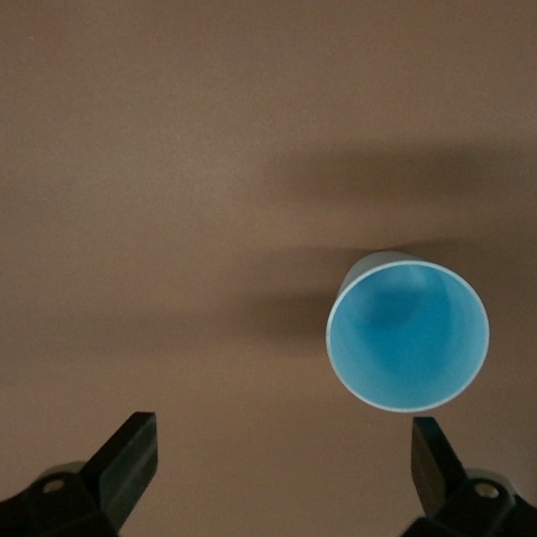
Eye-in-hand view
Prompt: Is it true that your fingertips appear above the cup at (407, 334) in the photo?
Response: no

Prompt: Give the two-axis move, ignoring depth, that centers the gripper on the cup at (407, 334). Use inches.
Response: 2.8 inches right and 0.5 inches up

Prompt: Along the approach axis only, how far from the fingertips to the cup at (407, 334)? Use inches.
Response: 4.6 inches

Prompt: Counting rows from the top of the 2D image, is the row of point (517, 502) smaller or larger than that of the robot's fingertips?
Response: larger

